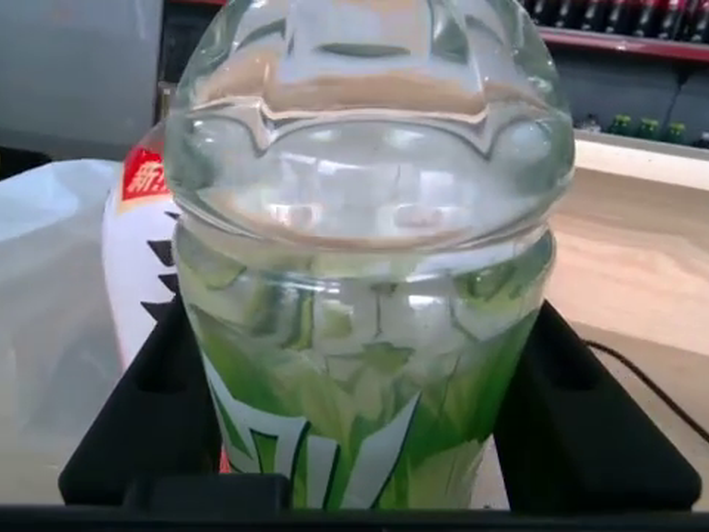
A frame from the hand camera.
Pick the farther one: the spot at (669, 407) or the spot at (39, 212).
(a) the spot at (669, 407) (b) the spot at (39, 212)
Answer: a
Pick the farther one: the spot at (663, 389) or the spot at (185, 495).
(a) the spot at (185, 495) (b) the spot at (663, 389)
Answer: b
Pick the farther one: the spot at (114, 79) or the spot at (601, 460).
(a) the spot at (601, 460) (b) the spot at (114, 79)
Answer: b
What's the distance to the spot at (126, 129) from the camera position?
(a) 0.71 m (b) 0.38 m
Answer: b
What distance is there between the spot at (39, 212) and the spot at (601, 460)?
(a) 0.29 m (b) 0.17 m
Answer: b
